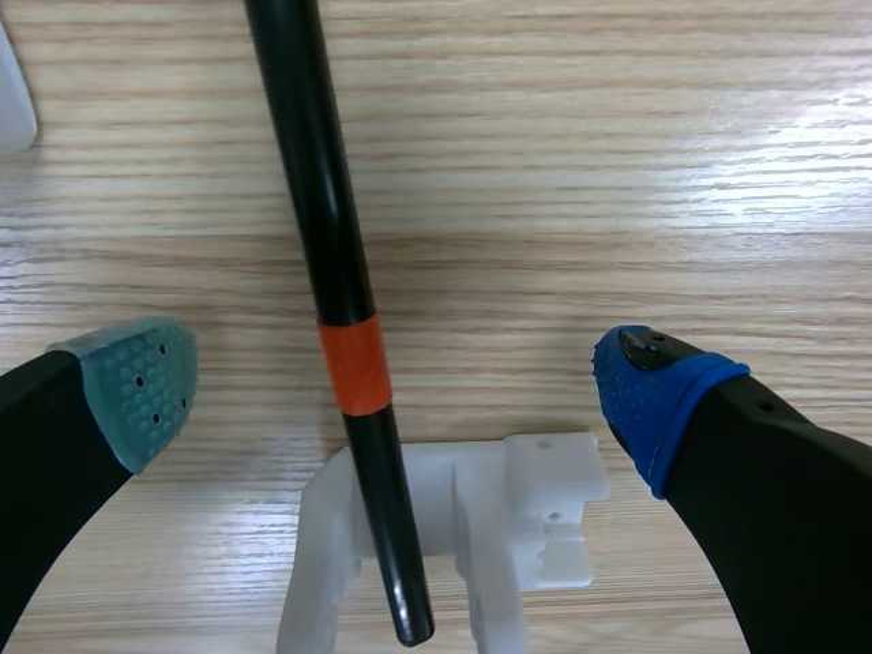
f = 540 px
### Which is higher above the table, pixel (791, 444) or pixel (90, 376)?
Pixel (791, 444).

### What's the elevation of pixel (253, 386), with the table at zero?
About 0.0 in.

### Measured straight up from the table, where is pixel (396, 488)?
About 1.2 in.

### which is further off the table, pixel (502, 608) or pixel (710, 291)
Pixel (502, 608).

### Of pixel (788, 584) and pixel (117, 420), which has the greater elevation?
Pixel (788, 584).

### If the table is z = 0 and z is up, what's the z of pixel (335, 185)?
About 0.9 in.

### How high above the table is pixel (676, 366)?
About 1.9 in.

